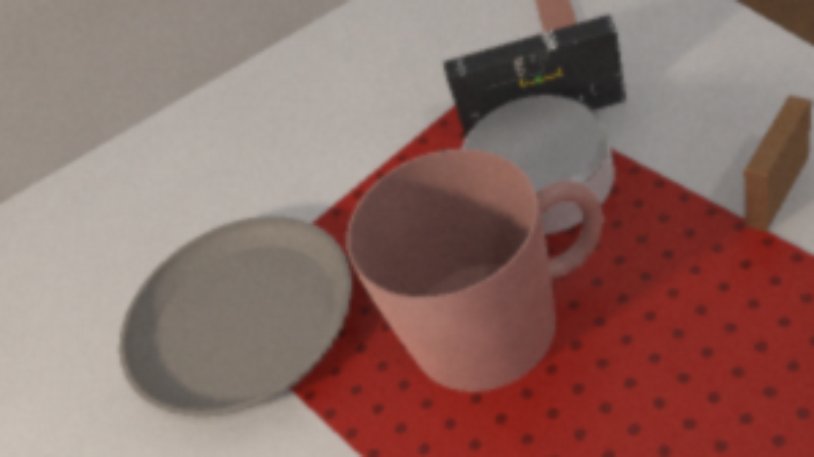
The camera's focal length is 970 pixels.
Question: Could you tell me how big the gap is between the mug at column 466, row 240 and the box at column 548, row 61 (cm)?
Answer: 9.6

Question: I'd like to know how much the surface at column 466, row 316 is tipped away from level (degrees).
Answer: 87

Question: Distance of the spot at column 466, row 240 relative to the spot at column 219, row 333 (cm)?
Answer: 15.3

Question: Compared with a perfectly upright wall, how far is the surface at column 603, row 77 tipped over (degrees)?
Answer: 0

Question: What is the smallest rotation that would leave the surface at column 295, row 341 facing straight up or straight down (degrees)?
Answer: 0

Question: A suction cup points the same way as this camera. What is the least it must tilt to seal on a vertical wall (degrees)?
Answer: 46

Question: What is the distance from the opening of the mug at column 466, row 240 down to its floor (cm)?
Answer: 8.3

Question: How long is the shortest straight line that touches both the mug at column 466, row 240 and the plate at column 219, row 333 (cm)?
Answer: 3.2

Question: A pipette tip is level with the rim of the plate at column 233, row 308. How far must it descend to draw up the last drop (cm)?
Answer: 1.2

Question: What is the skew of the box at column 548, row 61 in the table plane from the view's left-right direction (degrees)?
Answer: 6

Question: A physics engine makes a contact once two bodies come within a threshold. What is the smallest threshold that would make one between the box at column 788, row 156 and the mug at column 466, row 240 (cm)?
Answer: 7.5

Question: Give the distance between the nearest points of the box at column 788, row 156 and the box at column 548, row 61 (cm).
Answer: 10.5

